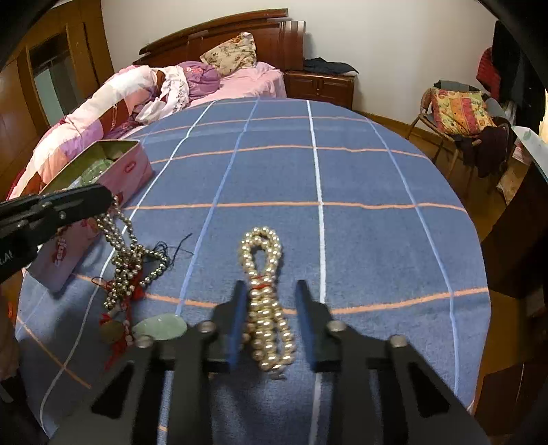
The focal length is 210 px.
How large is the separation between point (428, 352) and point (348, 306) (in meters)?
0.064

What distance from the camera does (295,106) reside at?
0.310 metres

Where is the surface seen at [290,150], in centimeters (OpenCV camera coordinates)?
(2.7, -9.6, 22.6)

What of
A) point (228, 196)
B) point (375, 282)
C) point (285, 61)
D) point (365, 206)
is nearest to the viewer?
point (375, 282)

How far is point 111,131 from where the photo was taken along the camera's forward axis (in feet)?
2.375

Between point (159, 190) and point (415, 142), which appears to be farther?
point (415, 142)

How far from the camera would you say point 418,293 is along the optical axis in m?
0.109

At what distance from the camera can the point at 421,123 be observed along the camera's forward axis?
1.394 metres

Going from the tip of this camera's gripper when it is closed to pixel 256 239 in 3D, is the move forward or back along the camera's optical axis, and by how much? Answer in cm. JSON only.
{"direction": "forward", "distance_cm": 2.3}

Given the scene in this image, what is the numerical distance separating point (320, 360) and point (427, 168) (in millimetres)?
246

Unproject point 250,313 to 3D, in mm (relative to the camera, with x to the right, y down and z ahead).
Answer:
(-10, 47, 119)

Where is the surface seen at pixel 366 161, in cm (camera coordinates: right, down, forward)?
(10.9, -7.9, 20.2)

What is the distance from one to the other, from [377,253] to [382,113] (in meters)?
2.087

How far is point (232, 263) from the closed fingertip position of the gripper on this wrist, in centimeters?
3.5

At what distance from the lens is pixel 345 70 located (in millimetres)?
1188

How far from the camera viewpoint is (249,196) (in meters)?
0.188

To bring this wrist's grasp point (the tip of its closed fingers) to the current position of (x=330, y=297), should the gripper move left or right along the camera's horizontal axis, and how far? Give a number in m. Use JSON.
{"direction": "right", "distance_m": 0.038}

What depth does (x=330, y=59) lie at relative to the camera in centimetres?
131.5

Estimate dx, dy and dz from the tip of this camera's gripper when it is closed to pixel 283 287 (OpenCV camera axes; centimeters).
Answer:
(0.9, -0.3, 0.2)

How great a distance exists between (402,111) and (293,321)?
2177mm

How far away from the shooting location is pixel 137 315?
0.125 metres

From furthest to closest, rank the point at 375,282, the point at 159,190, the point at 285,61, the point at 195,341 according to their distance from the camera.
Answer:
1. the point at 285,61
2. the point at 159,190
3. the point at 375,282
4. the point at 195,341

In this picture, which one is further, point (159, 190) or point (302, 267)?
point (159, 190)

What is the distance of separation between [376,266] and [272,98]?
36.5cm

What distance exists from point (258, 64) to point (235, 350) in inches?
71.27

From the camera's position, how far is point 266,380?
95mm

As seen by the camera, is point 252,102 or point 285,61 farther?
point 285,61
